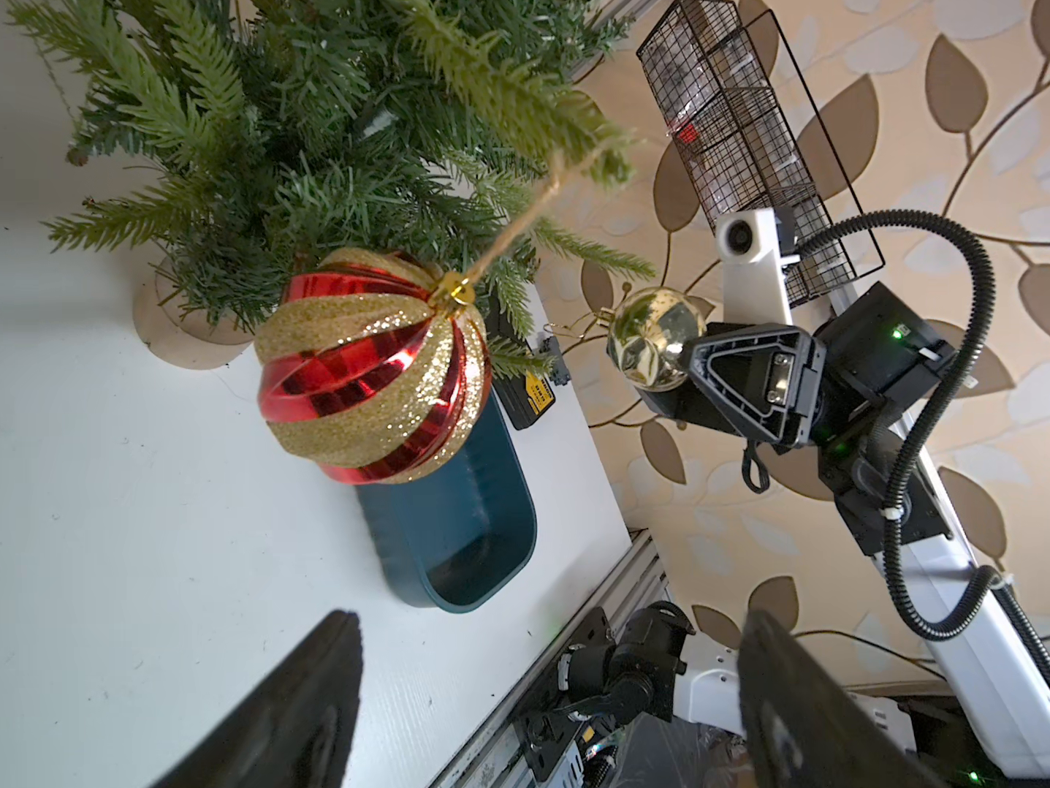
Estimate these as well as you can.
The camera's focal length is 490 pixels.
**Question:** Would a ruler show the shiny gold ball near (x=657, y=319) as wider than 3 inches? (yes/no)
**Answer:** No

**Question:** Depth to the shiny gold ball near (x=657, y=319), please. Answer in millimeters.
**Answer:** 283 millimeters or so.

